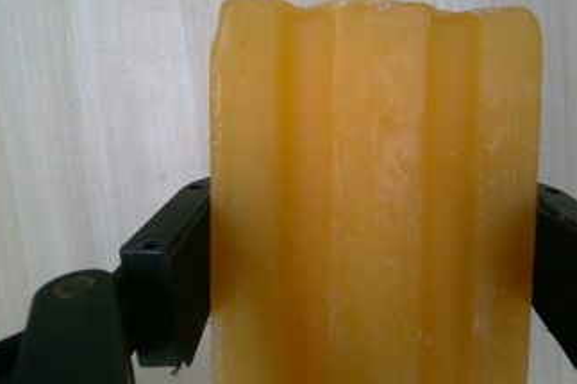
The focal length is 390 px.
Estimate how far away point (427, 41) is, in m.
0.071
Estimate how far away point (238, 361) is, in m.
0.077
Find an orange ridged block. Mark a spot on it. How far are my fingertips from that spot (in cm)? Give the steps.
Where the fingertips would meet: pixel (358, 192), depth ≈ 11.2 cm
Orange ridged block: pixel (374, 91), depth ≈ 7.0 cm
Forward = object depth − fingertip depth = 7.0 − 11.2 = -4.2 cm
Right of the fingertips ≈ 0.0 cm
Down from the fingertips ≈ -2.1 cm
Straight-line distance = √(forward² + right² + down²) = √((-4.2)² + 0.0² + (-2.1)²) = 4.7 cm
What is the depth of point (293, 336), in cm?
7.6
